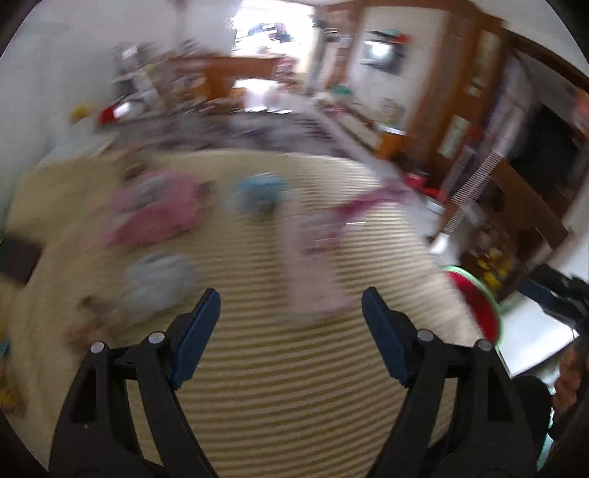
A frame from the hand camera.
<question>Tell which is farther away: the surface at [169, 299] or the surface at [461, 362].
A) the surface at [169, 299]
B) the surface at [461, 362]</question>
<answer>A</answer>
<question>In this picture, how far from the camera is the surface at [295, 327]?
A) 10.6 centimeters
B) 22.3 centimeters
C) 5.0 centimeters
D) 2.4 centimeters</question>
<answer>B</answer>
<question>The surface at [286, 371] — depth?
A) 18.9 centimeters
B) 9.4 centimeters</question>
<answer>A</answer>
